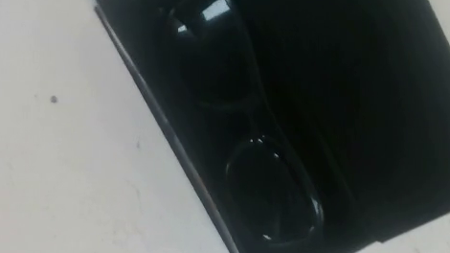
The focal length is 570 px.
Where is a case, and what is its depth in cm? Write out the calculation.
Location: (379, 103)
Edges: (168, 141), (432, 11)
Size in pixels = √((432 − 168)² + (141 − 11)²) = 294 px
Actual size ≈ 13.9 cm
Distance = focal length × actual size ÷ size in pixels = 570 × 13.9 ÷ 294 = 26.9 cm
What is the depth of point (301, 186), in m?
0.281
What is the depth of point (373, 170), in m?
0.276
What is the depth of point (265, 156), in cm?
27.8
